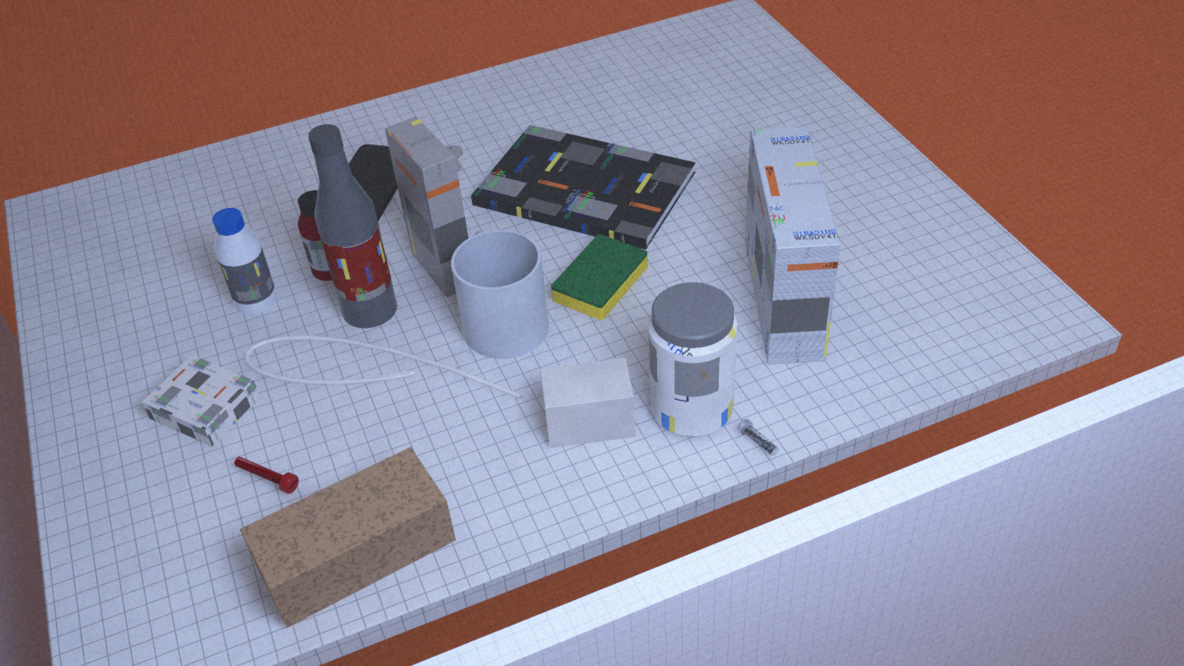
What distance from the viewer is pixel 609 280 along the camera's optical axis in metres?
1.24

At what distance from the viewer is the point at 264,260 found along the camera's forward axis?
1248 millimetres

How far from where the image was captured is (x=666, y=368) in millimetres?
1055

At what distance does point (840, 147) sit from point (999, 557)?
30.33 inches

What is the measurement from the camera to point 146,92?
9.895 ft

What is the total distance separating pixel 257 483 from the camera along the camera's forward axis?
1105 millimetres

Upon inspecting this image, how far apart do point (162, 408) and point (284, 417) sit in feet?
0.38

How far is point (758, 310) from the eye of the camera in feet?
4.02

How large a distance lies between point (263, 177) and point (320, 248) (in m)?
0.23

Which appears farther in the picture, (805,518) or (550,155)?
(550,155)

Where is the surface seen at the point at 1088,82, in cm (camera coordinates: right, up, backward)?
(120.1, 60.6, -281.6)

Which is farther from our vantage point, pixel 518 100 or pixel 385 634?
pixel 518 100

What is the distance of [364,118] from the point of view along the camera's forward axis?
1530 millimetres

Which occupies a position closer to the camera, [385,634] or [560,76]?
[385,634]

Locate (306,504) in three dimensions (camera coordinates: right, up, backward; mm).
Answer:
(-247, -149, -1007)

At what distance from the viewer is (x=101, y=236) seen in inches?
54.51

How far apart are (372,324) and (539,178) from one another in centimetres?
28.7
